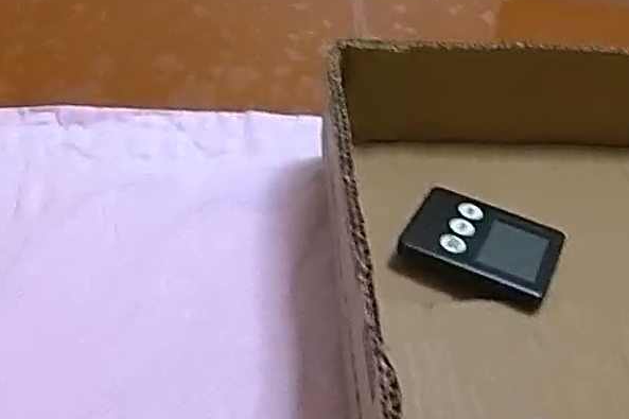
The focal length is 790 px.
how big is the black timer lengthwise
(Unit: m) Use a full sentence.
The estimated length of the black timer is 0.068 meters.
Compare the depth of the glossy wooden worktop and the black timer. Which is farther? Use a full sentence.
Of the glossy wooden worktop and the black timer, the more distant from the viewpoint is the glossy wooden worktop.
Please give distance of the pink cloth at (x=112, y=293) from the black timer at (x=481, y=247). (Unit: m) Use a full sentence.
Measured in 3D, the distance from the pink cloth to the black timer is 0.162 meters.
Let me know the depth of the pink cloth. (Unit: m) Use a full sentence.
The distance between the lens and the pink cloth is 0.344 meters.
